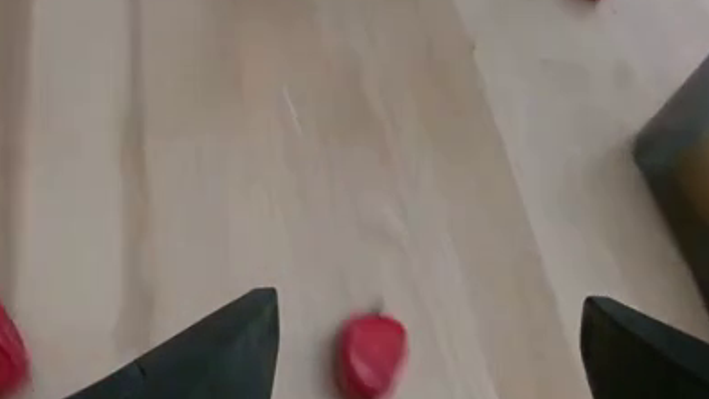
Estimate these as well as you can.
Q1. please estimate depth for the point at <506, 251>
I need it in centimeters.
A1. 29.4 cm from the camera.

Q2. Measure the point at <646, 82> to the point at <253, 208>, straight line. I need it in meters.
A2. Close to 0.292 m.

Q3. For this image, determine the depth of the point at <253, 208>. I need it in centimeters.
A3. Its depth is about 26.6 cm.

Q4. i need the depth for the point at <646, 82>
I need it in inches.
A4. The point at <646, 82> sits about 15.5 in away.

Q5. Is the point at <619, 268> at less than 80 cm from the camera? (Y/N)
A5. Y.

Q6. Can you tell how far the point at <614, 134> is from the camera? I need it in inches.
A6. The point at <614, 134> sits about 14.2 in away.

